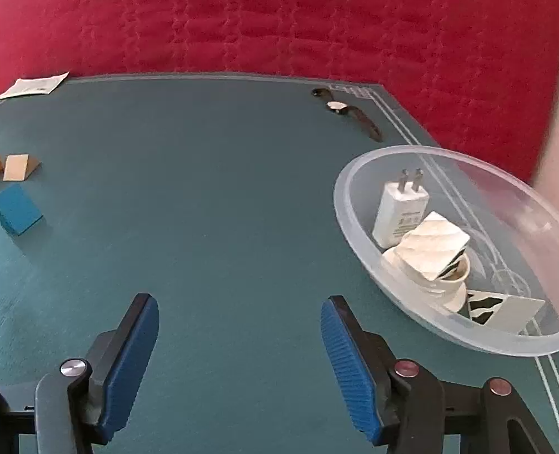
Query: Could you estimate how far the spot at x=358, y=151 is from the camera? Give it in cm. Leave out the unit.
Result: 36.3
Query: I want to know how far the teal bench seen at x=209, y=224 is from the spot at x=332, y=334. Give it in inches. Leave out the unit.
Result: 6.2
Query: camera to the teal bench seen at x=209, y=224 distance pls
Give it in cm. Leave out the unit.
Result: 24.5
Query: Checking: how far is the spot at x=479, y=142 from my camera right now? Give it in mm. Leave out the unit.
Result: 669
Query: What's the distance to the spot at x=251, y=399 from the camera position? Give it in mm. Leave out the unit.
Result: 147
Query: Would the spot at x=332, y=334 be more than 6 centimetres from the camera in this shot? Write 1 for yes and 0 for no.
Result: 1
